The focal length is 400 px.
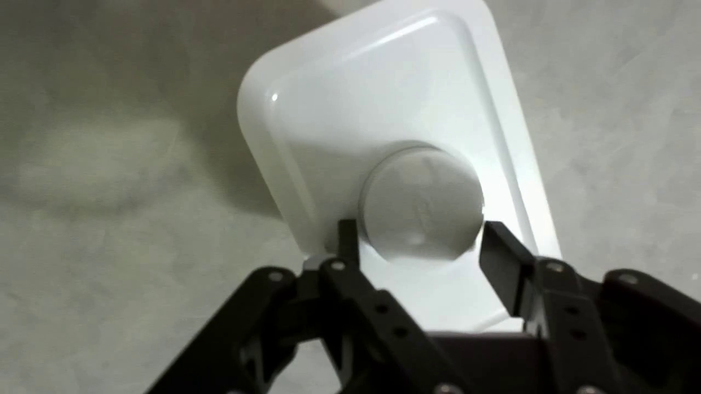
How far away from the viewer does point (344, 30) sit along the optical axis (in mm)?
149

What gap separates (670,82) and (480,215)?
0.983 ft

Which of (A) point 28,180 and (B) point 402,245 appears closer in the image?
(B) point 402,245

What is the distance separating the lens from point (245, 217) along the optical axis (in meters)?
0.33

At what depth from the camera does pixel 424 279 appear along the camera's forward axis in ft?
0.60

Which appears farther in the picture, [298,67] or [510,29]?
[510,29]

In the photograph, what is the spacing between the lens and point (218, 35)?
28.6 cm

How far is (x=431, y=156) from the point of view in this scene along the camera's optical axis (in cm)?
15.5

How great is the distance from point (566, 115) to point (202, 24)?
0.29 metres

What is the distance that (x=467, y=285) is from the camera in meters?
0.18

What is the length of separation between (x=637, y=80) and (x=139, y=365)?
491mm

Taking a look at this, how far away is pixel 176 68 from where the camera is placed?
289mm

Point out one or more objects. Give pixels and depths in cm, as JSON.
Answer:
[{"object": "round white button", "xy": [423, 203], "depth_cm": 15.9}, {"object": "white lid", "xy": [384, 98], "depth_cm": 15.7}]

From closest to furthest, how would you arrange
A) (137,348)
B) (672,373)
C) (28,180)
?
(672,373) → (28,180) → (137,348)

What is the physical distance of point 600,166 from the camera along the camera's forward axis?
0.35 metres

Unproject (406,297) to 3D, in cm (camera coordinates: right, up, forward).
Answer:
(2.5, -4.5, 18.3)

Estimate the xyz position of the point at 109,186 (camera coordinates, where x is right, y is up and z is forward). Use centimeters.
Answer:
(-18.6, 1.0, 30.8)

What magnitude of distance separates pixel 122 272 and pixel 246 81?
0.832 ft
